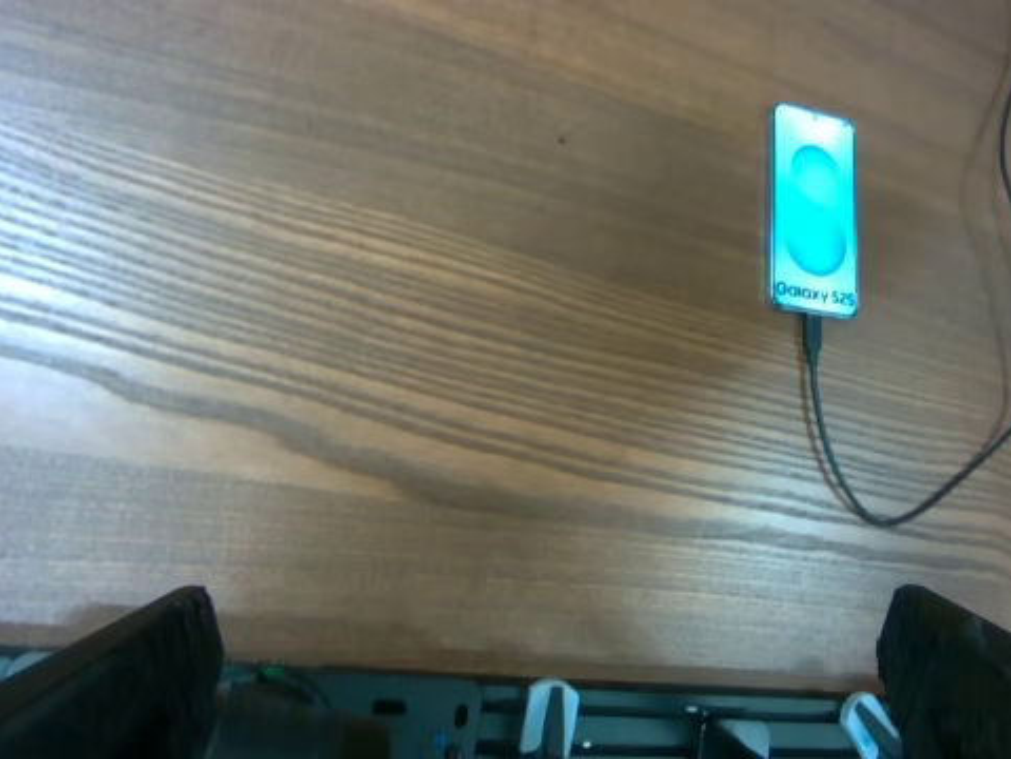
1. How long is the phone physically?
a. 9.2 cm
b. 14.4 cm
b
